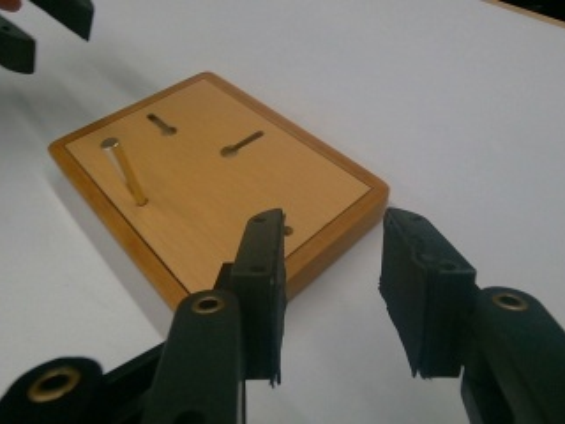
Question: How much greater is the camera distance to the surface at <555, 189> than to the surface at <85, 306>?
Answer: roughly 1.2 inches

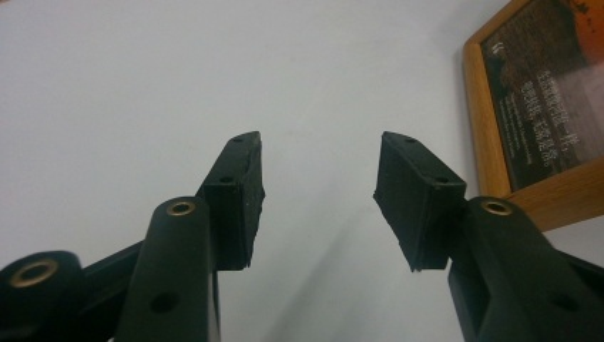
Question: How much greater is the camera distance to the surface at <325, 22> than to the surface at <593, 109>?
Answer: roughly 5.8 inches

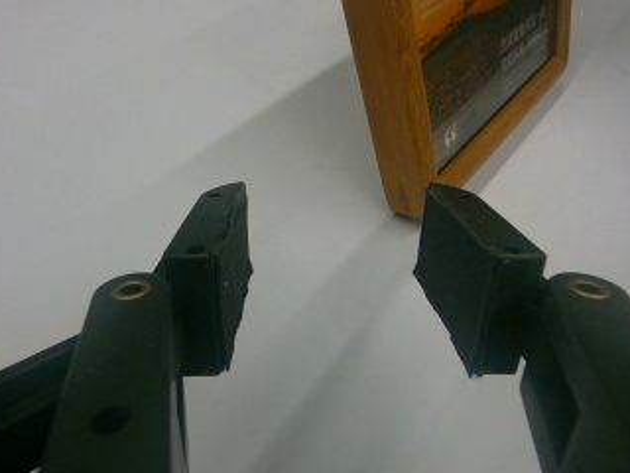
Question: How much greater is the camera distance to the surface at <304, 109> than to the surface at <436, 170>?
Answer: roughly 2.3 inches

